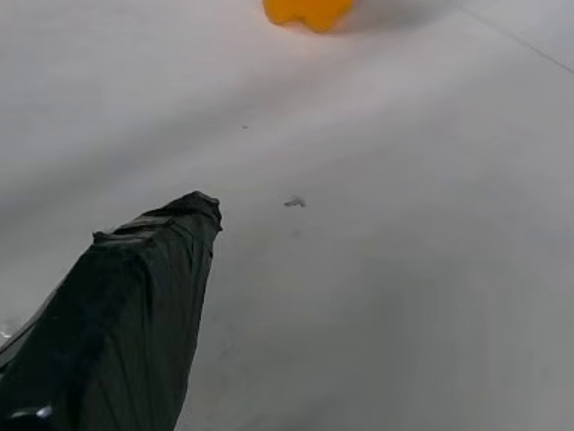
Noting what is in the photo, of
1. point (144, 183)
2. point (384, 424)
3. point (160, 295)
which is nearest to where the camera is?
point (160, 295)

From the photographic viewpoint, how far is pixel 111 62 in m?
0.30

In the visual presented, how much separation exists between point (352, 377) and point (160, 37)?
21.4 centimetres

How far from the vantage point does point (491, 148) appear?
10.63 inches

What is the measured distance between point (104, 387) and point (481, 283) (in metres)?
0.17

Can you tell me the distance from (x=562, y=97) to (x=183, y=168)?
0.20 metres

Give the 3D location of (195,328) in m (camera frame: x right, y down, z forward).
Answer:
(-0.014, 0.017, 0.095)

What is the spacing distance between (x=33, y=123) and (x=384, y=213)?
6.01 inches

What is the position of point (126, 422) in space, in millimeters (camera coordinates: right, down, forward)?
(-18, 23, 71)

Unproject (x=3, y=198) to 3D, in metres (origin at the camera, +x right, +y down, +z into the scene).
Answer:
(-0.102, -0.006, 0.228)

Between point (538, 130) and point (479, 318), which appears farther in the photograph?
point (538, 130)

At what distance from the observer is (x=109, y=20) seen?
1.063 ft

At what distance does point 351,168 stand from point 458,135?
6.1cm

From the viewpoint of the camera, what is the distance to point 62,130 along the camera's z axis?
258mm

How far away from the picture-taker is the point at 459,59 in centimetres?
32.3

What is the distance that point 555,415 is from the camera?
17.8cm

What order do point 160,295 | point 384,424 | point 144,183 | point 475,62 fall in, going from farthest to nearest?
point 475,62, point 144,183, point 384,424, point 160,295

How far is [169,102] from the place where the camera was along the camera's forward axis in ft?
0.91

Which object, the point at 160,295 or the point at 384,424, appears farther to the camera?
the point at 384,424

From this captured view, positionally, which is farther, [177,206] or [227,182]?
[227,182]

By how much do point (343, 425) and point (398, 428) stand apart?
0.02m

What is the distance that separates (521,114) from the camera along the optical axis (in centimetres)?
29.1

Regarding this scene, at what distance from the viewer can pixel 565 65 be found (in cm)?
32.8
